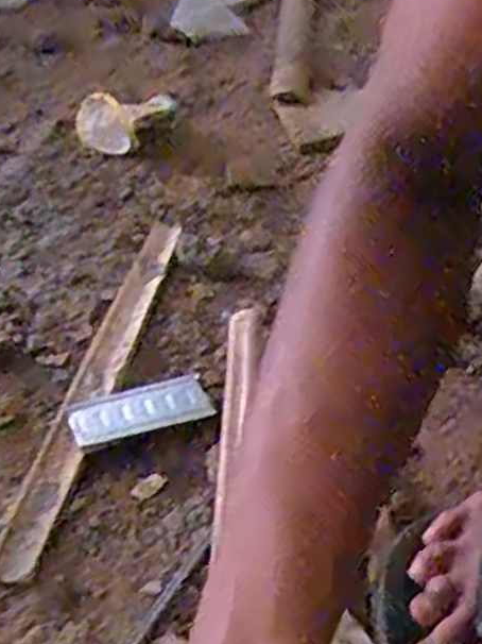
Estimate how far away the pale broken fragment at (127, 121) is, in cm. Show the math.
Edges: (74, 117), (171, 123)
Actual span ≈ 10.0 cm
Span in the image = √((171 - 74)² + (123 - 117)²) = 97 px
Focal length ≈ 840 px
Depth = focal length · actual span / span in the image = 840 · 10.0 / 97 = 86.6 cm
